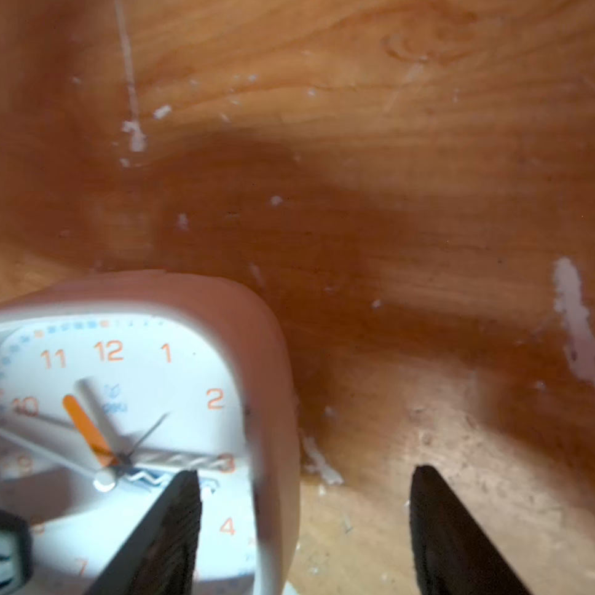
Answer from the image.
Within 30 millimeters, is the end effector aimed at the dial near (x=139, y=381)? no
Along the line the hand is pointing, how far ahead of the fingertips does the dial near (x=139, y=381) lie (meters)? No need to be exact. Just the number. 0.03
